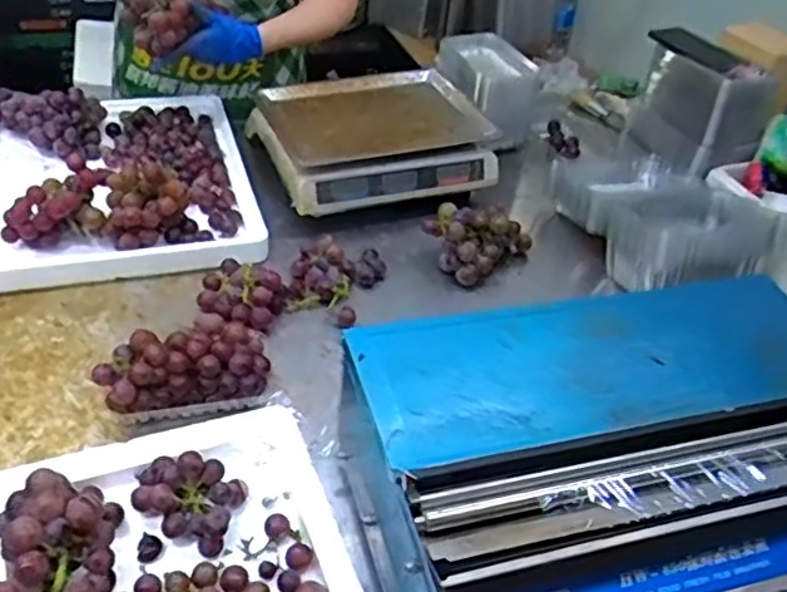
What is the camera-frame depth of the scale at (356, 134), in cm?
122.8
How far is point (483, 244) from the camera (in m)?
1.016
